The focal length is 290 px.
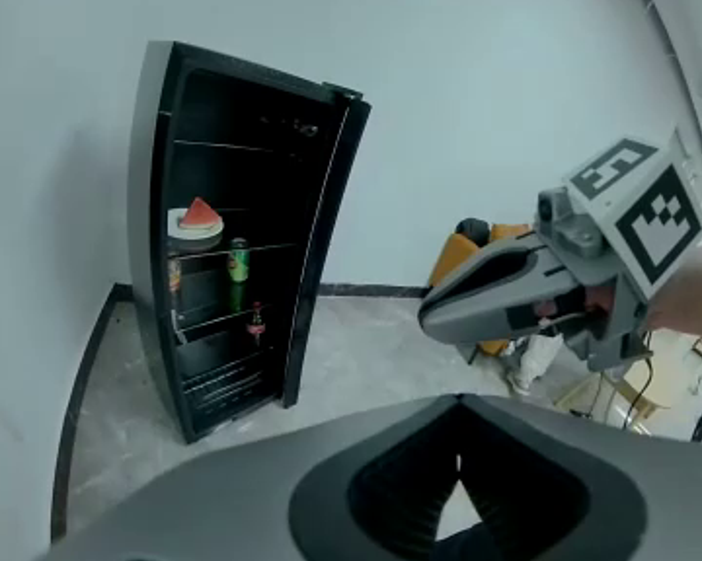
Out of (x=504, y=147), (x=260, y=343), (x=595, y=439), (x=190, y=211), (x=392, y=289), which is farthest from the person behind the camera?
(x=392, y=289)

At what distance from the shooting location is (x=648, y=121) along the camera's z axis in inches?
59.05

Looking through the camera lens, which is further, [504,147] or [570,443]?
[504,147]

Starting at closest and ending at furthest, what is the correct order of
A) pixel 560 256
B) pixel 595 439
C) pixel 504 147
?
pixel 595 439 < pixel 560 256 < pixel 504 147

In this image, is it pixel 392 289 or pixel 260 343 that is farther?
pixel 392 289

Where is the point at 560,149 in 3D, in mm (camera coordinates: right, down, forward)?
(1360, -911, 1515)

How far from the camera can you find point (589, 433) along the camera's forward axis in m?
0.060

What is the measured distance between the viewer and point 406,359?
1.481 m

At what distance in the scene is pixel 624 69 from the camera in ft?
3.873

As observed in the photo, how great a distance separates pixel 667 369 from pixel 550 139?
166.8 centimetres

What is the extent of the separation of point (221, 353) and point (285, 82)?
2.871 feet

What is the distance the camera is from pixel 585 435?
6.0cm

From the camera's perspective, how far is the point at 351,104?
602 mm

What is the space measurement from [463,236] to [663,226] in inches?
65.93

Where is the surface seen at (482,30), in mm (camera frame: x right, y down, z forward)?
(527, -1210, 1024)

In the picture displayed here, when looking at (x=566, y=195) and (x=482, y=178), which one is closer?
(x=566, y=195)

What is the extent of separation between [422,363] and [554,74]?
1853 mm

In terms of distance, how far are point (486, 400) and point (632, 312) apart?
0.123 meters

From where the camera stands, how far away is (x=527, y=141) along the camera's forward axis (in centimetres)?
144.0

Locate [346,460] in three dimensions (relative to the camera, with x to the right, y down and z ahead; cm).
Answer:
(-0.4, 4.6, 7.2)

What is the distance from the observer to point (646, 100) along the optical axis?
4.454ft

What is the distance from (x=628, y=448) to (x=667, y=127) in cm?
376.1

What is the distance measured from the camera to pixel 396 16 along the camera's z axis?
0.967 m
